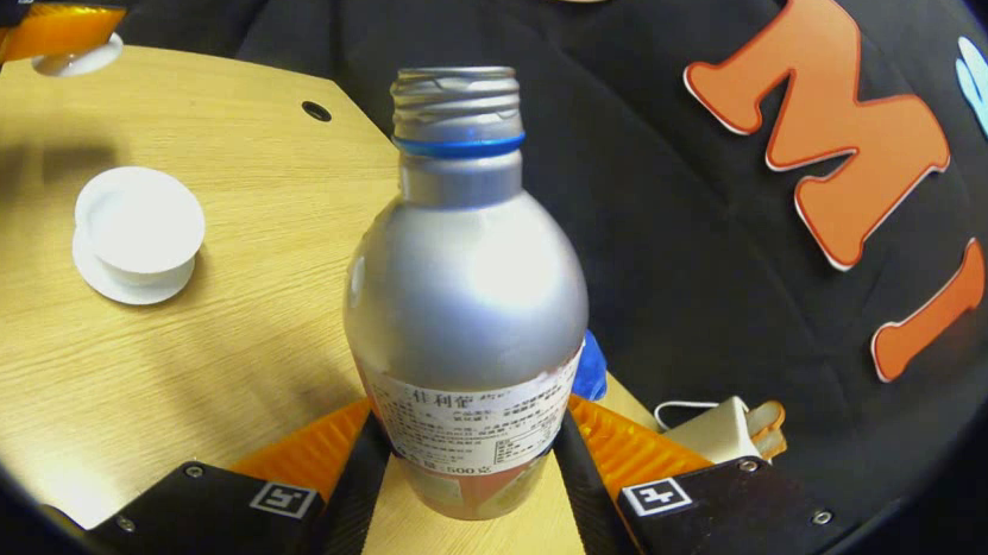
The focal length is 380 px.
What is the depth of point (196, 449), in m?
0.142
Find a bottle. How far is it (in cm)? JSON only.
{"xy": [465, 277], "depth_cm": 7.5}
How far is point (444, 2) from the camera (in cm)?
47.9
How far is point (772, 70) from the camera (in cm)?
28.9
